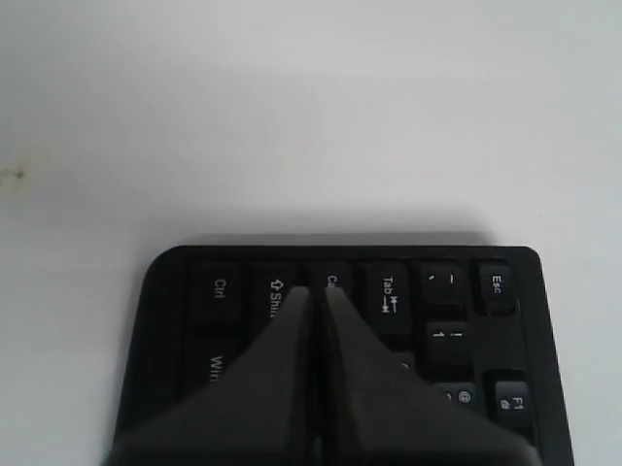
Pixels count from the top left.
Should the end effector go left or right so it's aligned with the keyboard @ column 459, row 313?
Easy: right.
